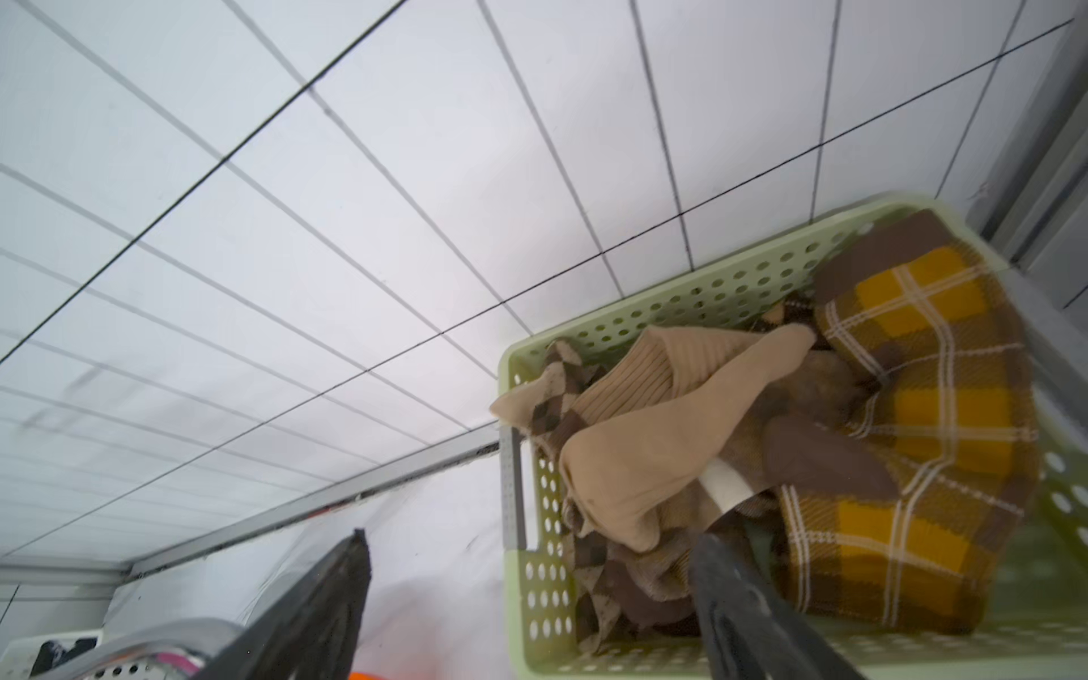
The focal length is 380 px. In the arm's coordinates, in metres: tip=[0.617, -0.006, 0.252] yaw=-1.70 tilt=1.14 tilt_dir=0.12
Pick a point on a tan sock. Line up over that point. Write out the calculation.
Tan sock: pixel (636, 457)
Spot straight below the gripper: (661, 596)
Offset right in the image ≈ 0.003 m
Offset up in the image ≈ 0.063 m
Image right, in the arm's axes = (cos(yaw), sin(yaw)) = (cos(-1.70), sin(-1.70)) = (-0.129, -0.992)
Image up, in the arm's axes = (-sin(yaw), cos(yaw)) = (0.992, -0.129)
Move = offset right × image right + offset up × image up = 0.003 × (-0.129, -0.992) + 0.063 × (0.992, -0.129) = (0.062, -0.011) m
Goal = tip + move = (0.617, -0.006) + (0.062, -0.011) = (0.679, -0.017) m
Length of the move = √(0.062² + (-0.011)²) = 0.063 m
Lined up before the move (within 0.02 m)? 0.063 ≥ 0.02, so no
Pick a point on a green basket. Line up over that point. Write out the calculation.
Green basket: pixel (708, 291)
Spot straight below the gripper: (661, 596)
Offset right in the image ≈ 0.067 m
Offset up in the image ≈ 0.178 m
Image right, in the arm's axes = (cos(yaw), sin(yaw)) = (cos(-1.70), sin(-1.70)) = (-0.129, -0.992)
Image up, in the arm's axes = (-sin(yaw), cos(yaw)) = (0.992, -0.129)
Move = offset right × image right + offset up × image up = 0.067 × (-0.129, -0.992) + 0.178 × (0.992, -0.129) = (0.168, -0.089) m
Goal = tip + move = (0.617, -0.006) + (0.168, -0.089) = (0.785, -0.095) m
Length of the move = √(0.168² + (-0.089)²) = 0.190 m
Lined up before the move (within 0.02 m)? 0.190 ≥ 0.02, so no
